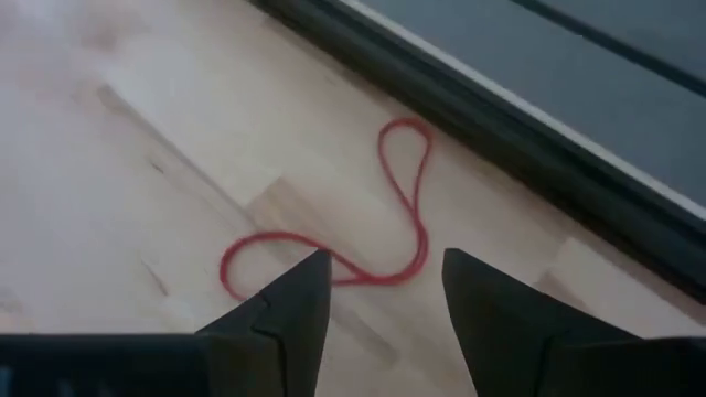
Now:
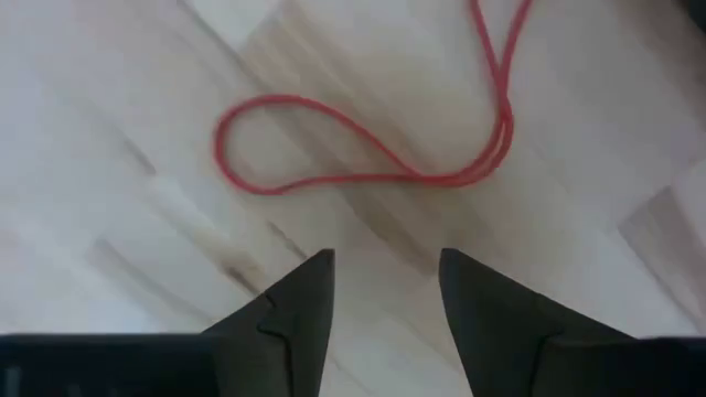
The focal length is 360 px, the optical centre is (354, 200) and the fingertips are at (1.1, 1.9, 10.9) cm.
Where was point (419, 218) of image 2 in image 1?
[375, 313]
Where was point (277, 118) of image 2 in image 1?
[267, 247]
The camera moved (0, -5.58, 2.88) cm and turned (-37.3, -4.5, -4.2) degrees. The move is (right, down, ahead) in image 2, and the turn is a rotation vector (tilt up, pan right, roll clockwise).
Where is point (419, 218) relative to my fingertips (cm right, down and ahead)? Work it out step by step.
In image 1: (375, 313)
Lens distortion: small
Corrected for the turn = (375, 313) rotated by (37.3, 4.5, 4.2) degrees = (406, 72)
Shift in y = 72 - 218 = -146 px
Pixels from centre = 72 - 200 = -128 px
Depth = (focal length × move down - pixels from centre × move ahead) / shift = (360 × (-5.58) - (-128) × 2.88) / (-146) = (-2008.8 - (-368.64)) / (-146) = -1640.16 / (-146) = 11.2 cm
Right of the camera = (x - centre x) × depth / focal length = (419 - 354) × 11.2 / 360 = 2.0 cm
Down from the camera = (y - centre y) × depth / focal length = (218 - 200) × 11.2 / 360 = 0.6 cm
From the fingertips = (right, down, depth) - fingertips = (2.0, 0.6, 11.2) - (1.1, 1.9, 10.9) = (0.9, -1.3, 0.3) cm
Between the fingers? maybe
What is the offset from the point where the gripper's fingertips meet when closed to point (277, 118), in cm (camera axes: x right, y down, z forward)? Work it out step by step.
In image 1: (267, 247)
Lens distortion: small
Corrected for the turn = (267, 247) rotated by (37.3, 4.5, 4.2) degrees = (293, -12)
Shift in y = -12 - 118 = -130 px
Pixels from centre = -12 - 200 = -212 px
Depth = (focal length × move down - pixels from centre × move ahead) / shift = (360 × (-5.58) - (-212) × 2.88) / (-130) = (-2008.8 - (-610.56)) / (-130) = -1398.24 / (-130) = 10.8 cm
Right of the camera = (x - centre x) × depth / focal length = (277 - 354) × 10.8 / 360 = -2.3 cm
Down from the camera = (y - centre y) × depth / focal length = (118 - 200) × 10.8 / 360 = -2.5 cm
From the fingertips = (right, down, depth) - fingertips = (-2.3, -2.5, 10.8) - (1.1, 1.9, 10.9) = (-3.4, -4.4, -0.1) cm
Between the fingers? no
